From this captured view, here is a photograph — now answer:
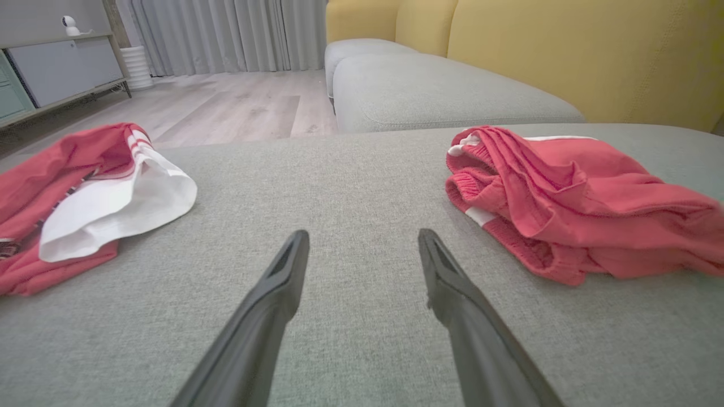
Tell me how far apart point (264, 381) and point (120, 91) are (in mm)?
3533

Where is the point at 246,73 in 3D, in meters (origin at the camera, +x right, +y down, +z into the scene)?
(-1.363, -1.697, 3.213)

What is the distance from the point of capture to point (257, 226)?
21.7 cm

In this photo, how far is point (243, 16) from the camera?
294.7 centimetres

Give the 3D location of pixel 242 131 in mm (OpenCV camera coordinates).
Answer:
(-663, -470, 1516)

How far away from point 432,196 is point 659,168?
26.6 cm

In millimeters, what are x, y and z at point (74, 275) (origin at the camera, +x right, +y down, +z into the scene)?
(-199, 40, 181)

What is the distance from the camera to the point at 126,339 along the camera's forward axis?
14.7cm

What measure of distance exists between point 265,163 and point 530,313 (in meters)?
0.283

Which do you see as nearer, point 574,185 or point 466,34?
point 574,185

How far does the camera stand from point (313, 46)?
10.559 ft

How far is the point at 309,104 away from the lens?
6.506 feet

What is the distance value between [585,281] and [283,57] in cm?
377.1

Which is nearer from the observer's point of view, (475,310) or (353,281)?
(475,310)

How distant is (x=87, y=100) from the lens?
2.164 metres

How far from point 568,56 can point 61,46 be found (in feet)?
8.831

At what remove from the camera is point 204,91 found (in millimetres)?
2391

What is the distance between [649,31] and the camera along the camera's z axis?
0.535m

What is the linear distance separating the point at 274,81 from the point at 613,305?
3103 mm

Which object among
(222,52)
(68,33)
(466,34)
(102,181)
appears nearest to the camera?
(102,181)

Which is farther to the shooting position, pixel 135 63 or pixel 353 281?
pixel 135 63

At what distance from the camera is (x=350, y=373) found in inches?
5.31

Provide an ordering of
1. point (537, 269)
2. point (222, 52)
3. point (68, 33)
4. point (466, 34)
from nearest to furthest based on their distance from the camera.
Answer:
point (537, 269) → point (466, 34) → point (68, 33) → point (222, 52)
